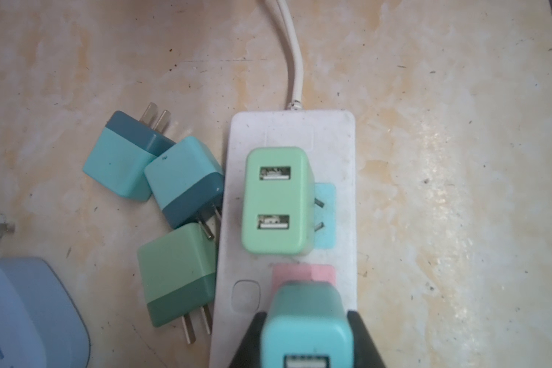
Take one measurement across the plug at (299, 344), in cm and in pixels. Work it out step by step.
Real size ≈ 2.5 cm
Opposite edges: (260, 344), (353, 346)
Size in pixels = √((353 − 260)² + (346 − 344)²) = 93 px
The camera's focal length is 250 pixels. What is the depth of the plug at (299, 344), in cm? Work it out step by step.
Distance from the camera = focal length × real size / size in pixels = 250 × 2.5 / 93 = 6.7 cm
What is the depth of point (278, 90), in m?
0.191
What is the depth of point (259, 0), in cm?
20.7
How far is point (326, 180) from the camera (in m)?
0.143
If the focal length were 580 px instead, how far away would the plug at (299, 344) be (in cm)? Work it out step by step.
Distance from the camera = focal length × real size / size in pixels = 580 × 2.5 / 93 = 15.6 cm
